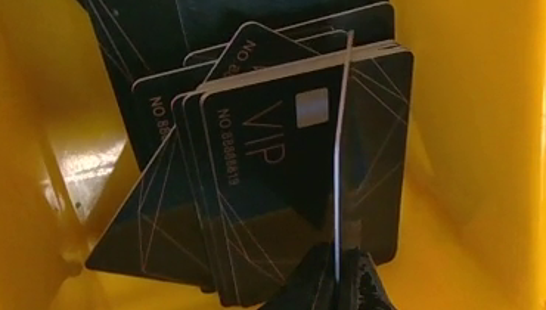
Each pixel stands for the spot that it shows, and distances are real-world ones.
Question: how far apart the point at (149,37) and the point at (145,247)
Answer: About 2.4 inches.

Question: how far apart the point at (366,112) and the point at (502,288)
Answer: About 2.2 inches.

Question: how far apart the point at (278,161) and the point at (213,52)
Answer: About 1.3 inches.

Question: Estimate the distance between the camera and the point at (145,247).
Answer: That's 7.3 inches.

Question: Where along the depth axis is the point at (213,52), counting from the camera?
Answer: Depth: 6.1 inches.

